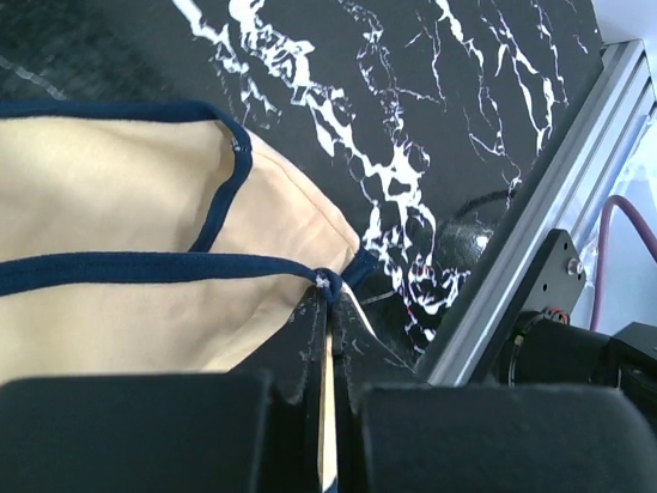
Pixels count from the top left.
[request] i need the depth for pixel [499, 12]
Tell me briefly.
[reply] Maybe 28.8 cm.
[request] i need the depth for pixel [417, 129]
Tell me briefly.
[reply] Maybe 25.6 cm.
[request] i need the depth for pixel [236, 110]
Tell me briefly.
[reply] Maybe 19.1 cm.
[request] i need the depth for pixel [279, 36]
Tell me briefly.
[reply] Maybe 19.8 cm.
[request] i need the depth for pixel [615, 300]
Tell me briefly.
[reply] Maybe 45.1 cm.
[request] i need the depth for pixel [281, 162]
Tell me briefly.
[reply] Maybe 19.8 cm.
